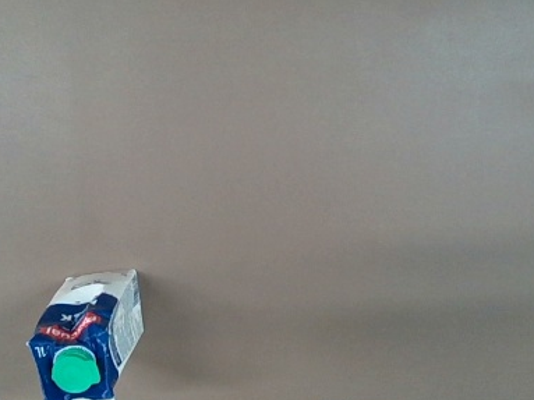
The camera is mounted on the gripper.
How wide is the green cap near (74, 374) where the fingers would close on it? Use a full sentence. A gripper closing on the green cap near (74, 374) needs an opening of about 3.4 cm.
Estimate how far from the lens the green cap near (74, 374) is. Use a full sentence. The camera sees the green cap near (74, 374) at a depth of 38.6 cm.
